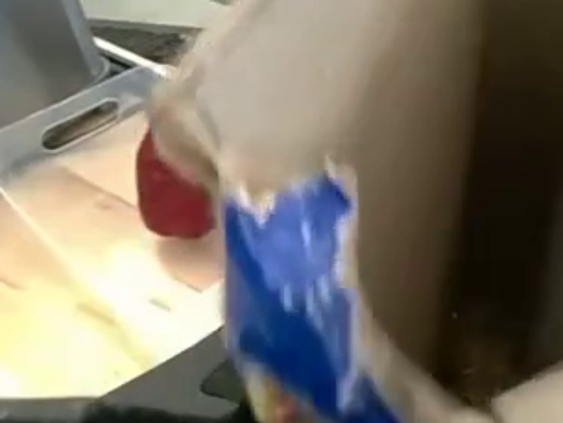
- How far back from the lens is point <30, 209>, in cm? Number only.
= 49.5
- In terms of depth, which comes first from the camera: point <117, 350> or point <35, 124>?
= point <117, 350>
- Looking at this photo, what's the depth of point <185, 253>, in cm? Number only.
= 44.5
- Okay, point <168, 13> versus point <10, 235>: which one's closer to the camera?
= point <10, 235>
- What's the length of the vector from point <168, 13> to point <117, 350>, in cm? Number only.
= 227.1
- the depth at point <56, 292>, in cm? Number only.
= 43.7
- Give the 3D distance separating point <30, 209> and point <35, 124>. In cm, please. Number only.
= 6.3
